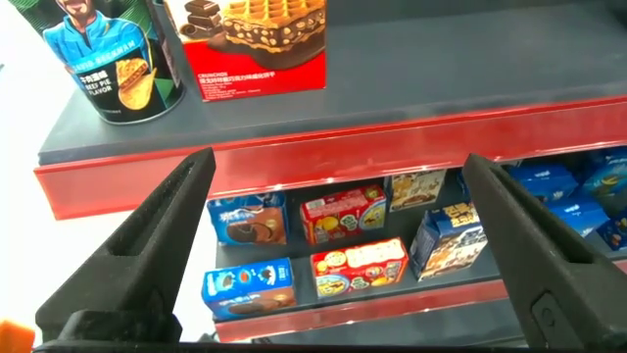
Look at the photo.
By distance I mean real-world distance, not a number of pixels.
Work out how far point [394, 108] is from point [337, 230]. 37.5 centimetres
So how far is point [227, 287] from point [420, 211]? 38.5 centimetres
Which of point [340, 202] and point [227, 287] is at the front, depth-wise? Point [227, 287]
